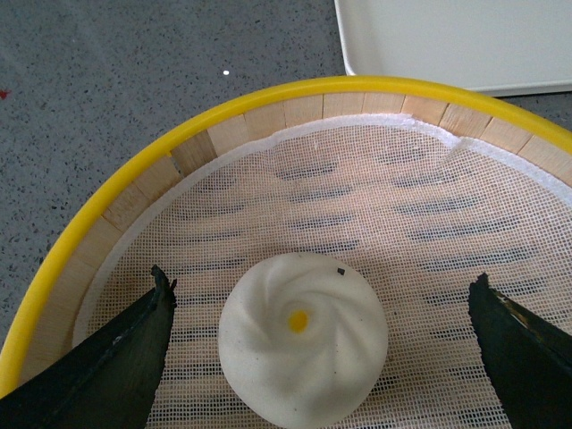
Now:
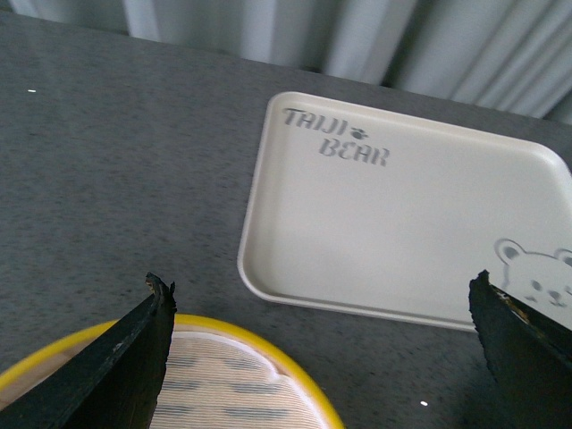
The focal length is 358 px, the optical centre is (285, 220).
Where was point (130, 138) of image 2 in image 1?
out of view
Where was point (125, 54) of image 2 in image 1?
out of view
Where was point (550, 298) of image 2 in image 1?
out of view
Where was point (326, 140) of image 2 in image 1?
out of view
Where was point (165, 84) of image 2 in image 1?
out of view
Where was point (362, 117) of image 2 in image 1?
out of view
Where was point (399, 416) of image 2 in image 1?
out of view
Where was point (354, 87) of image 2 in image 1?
out of view
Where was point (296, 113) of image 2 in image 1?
out of view
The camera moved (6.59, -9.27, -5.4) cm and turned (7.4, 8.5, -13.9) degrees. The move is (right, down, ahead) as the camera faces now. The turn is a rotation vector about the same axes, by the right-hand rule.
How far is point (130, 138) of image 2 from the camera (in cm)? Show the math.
In image 1: out of view, so can't triangulate
Depth ~ 36.8 cm
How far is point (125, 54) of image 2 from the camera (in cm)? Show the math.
In image 1: out of view, so can't triangulate
Depth ~ 44.8 cm
